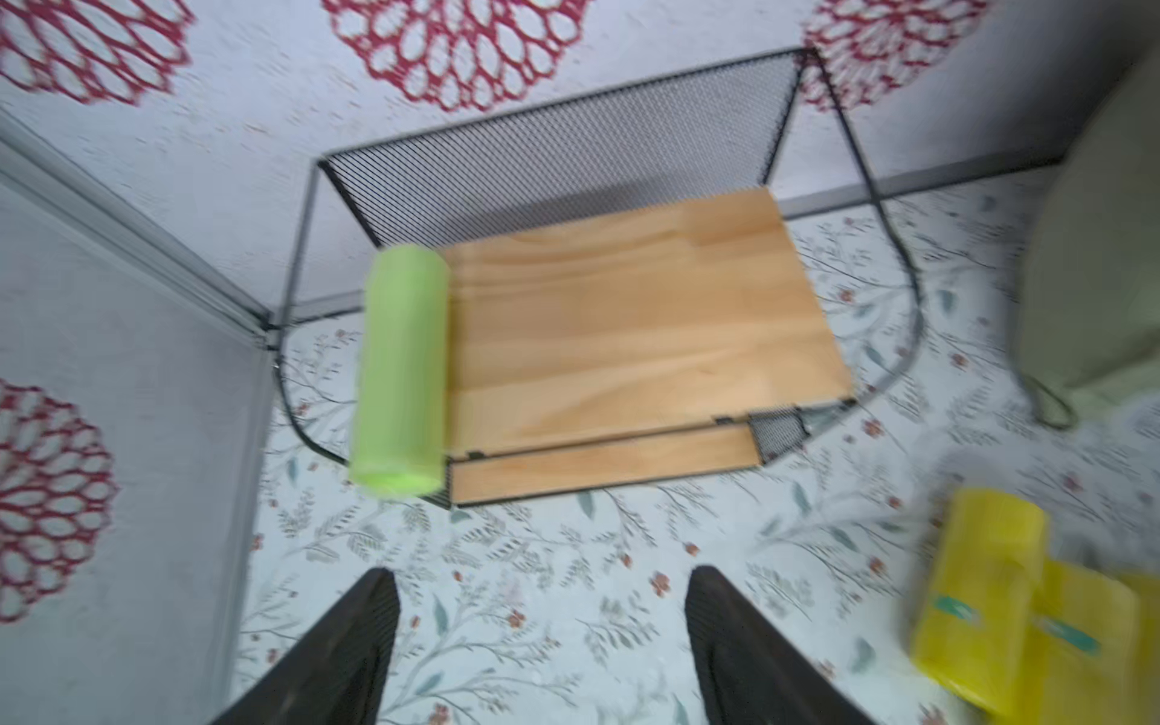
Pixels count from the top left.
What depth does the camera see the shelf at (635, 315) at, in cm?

approximately 25.6 centimetres

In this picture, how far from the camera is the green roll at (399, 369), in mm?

approximately 209 millimetres

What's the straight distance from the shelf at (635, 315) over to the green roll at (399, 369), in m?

approximately 0.143 metres

